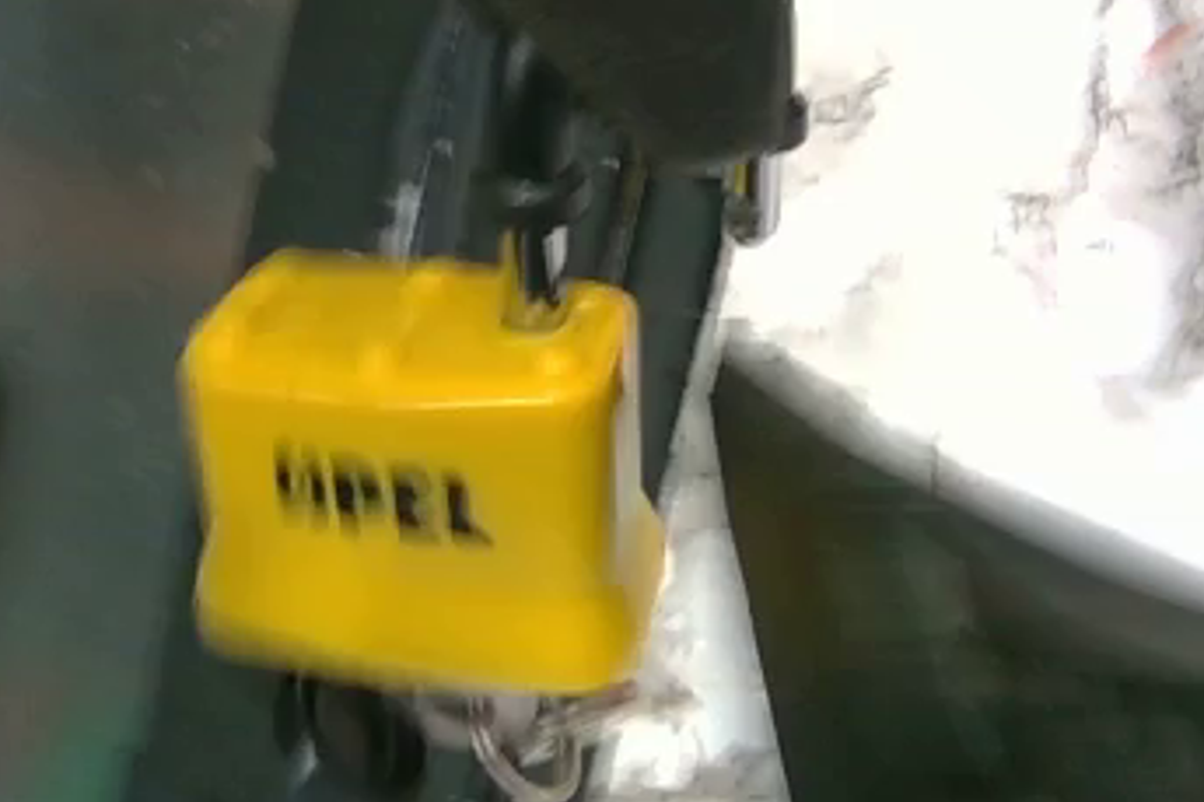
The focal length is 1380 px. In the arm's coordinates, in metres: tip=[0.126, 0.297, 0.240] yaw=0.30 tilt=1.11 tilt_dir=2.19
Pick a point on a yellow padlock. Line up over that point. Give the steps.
Yellow padlock: pixel (418, 464)
Where the gripper would land: (352, 381)
Error right in the image ≈ 0.016 m
Error up in the image ≈ -0.008 m
Image right, in the arm's axes = (cos(yaw), sin(yaw)) = (cos(0.30), sin(0.30)) = (0.955, 0.296)
Image up, in the arm's axes = (-sin(yaw), cos(yaw)) = (-0.296, 0.955)
Move = error right × image right + error up × image up = 0.016 × (0.955, 0.296) + (-0.008) × (-0.296, 0.955) = (0.018, -0.003) m
Goal = tip + move = (0.126, 0.297) + (0.018, -0.003) = (0.144, 0.294) m
Distance to move = √(0.018² + (-0.003)²) = 0.018 m
Lined up before moving (within 0.02 m)? 0.018 < 0.02, so yes
